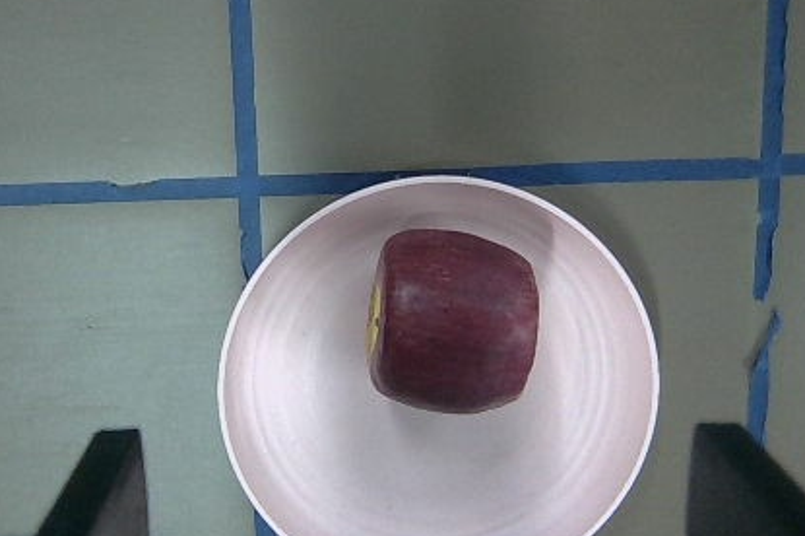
lateral correction for the dark red apple at x=456, y=319 - right
the pale pink plate at x=431, y=517 sideways distance from gripper - 0.022 m to the right
the dark red apple at x=456, y=319 along-axis offset from the jaw tips - 0.186 m
up/down move to align with the pale pink plate at x=431, y=517 (tool frame) - 0.154 m down
